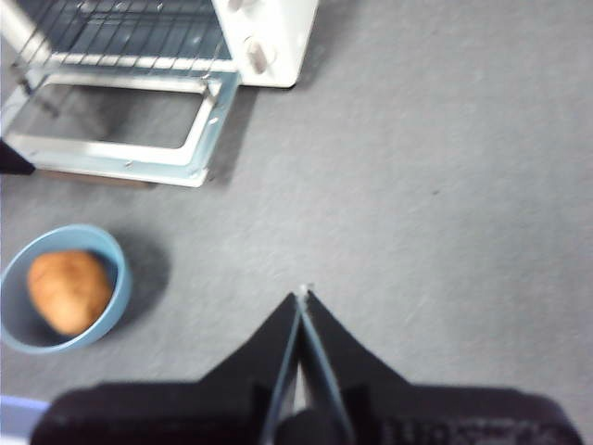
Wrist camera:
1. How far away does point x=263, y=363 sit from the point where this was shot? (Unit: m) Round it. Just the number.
0.09
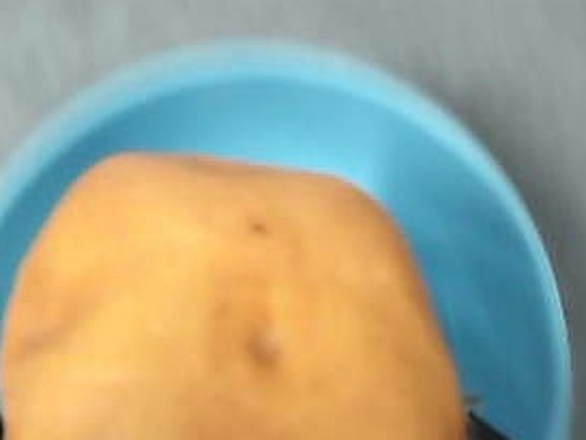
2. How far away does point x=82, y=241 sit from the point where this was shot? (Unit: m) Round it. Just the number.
0.11
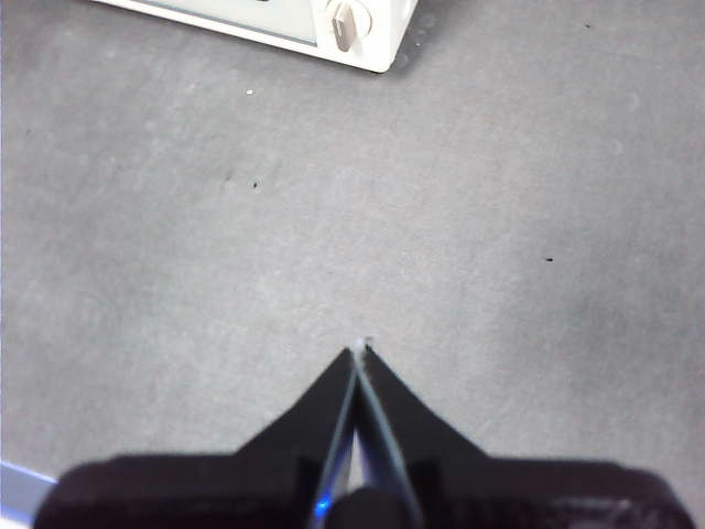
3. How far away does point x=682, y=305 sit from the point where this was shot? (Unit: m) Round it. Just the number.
0.37
